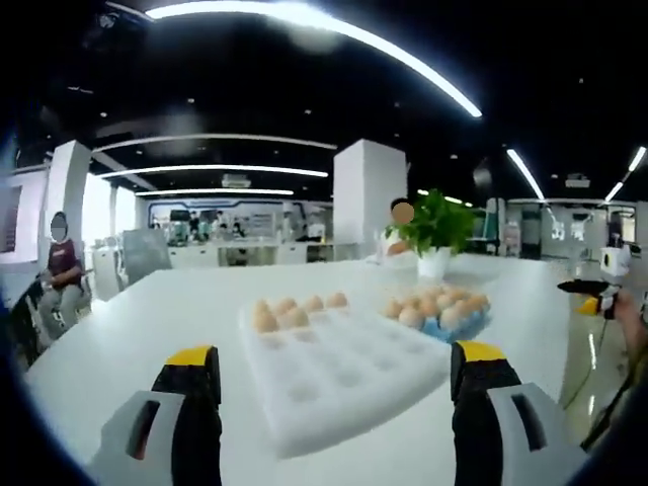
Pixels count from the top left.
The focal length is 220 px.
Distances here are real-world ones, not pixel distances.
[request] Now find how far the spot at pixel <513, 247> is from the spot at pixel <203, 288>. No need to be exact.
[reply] 735 cm
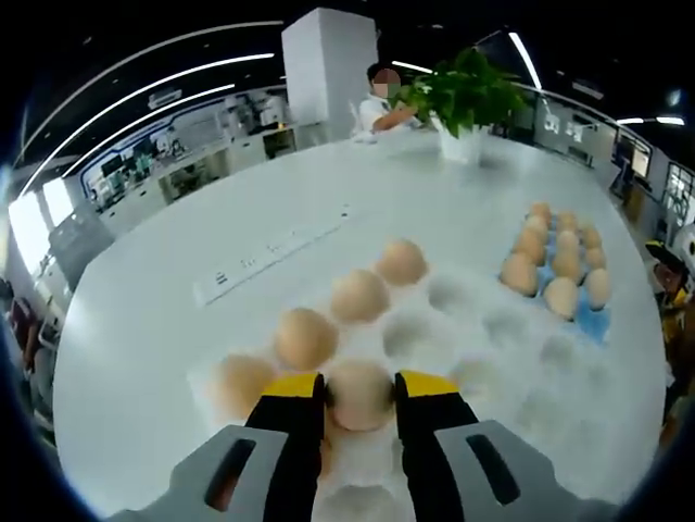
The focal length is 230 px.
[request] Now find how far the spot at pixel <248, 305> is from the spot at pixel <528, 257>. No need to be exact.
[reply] 28 cm
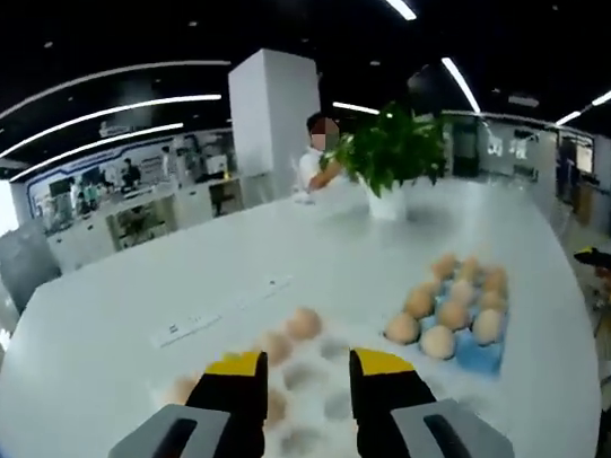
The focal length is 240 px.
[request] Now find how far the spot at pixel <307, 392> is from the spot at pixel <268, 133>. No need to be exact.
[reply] 329 cm
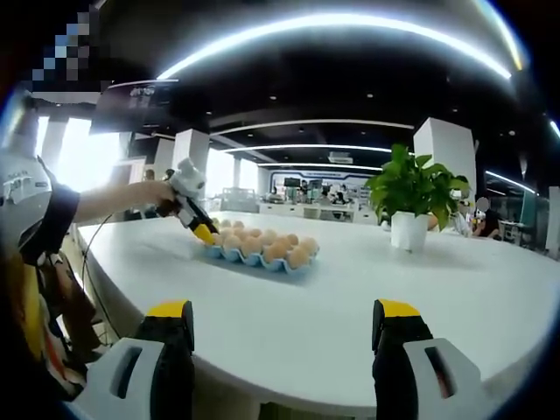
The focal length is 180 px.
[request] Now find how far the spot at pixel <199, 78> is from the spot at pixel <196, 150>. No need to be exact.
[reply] 212 cm
